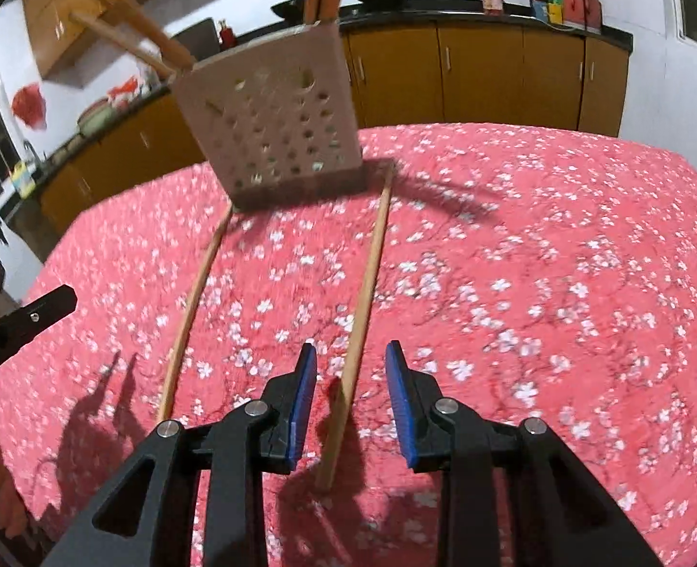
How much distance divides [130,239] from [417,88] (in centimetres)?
126.9

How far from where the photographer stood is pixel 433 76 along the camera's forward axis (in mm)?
1032

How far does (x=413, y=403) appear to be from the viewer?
84mm

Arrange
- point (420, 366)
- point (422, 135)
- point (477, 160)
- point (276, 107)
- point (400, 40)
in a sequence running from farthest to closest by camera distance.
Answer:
point (400, 40)
point (422, 135)
point (477, 160)
point (276, 107)
point (420, 366)

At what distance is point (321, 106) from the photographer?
0.610 ft

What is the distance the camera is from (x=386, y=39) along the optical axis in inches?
35.98

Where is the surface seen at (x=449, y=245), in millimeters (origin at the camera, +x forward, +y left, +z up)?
(188, -67, 25)

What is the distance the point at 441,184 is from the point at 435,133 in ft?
0.36

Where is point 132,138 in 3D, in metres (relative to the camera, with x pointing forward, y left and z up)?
(1.178, 1.203, 0.795)

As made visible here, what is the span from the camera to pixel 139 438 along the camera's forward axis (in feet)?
0.45

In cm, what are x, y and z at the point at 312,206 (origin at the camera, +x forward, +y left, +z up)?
(24.5, 3.0, 6.5)

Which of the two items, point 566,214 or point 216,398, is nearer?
point 216,398

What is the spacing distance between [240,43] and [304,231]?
1.83 meters

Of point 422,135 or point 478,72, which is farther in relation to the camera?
point 478,72

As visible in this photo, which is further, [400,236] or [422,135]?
[422,135]

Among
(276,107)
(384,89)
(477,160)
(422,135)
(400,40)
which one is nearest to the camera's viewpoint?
(276,107)

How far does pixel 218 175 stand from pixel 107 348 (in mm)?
182

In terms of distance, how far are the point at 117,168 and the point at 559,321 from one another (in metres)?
2.06

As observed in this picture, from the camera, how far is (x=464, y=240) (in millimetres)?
188

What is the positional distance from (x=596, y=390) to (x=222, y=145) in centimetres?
30.2

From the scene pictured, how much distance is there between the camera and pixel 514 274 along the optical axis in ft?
0.53

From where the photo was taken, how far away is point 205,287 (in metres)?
0.21

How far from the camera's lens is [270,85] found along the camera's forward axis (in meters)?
0.17
